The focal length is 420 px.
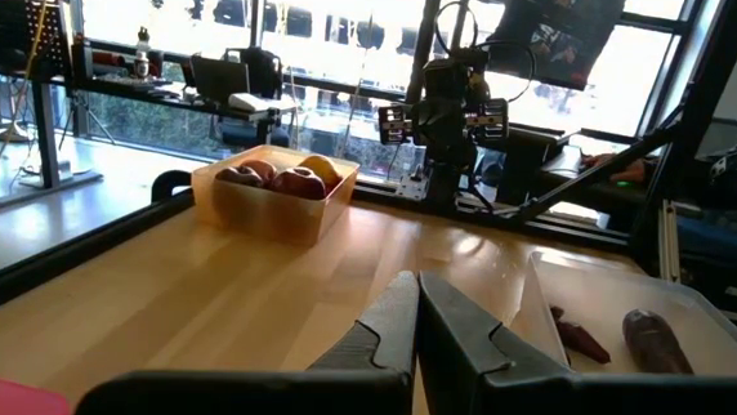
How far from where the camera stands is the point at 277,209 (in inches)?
20.71

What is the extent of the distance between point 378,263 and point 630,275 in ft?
0.960

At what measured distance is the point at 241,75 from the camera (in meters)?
2.351

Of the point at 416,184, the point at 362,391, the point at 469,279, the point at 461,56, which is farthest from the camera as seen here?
the point at 416,184

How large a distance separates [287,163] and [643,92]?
9.616 ft

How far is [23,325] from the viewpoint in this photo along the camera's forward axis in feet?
1.086

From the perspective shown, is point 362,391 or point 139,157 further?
point 139,157

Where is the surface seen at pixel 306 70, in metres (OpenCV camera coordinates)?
(-0.446, -0.980, 3.013)

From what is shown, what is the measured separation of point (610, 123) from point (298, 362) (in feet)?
10.423

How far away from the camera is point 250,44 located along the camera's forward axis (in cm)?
290.4

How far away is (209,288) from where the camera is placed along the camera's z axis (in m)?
0.420

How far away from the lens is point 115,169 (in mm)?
3335

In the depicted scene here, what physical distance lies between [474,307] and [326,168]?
577 millimetres

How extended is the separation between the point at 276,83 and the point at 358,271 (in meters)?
2.541

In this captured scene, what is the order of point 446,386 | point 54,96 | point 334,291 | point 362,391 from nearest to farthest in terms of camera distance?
point 362,391 → point 446,386 → point 334,291 → point 54,96

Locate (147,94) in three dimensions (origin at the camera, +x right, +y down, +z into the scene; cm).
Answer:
(-112.1, -57.2, 214.4)

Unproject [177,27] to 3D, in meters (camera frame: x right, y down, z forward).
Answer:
(-1.301, -1.222, 2.877)

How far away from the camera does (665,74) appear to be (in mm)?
2714

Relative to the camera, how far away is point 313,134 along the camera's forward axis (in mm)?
3162

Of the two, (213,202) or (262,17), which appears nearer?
(213,202)

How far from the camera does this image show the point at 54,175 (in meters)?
2.802

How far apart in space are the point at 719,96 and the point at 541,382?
814mm

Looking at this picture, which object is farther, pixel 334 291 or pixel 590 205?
pixel 590 205
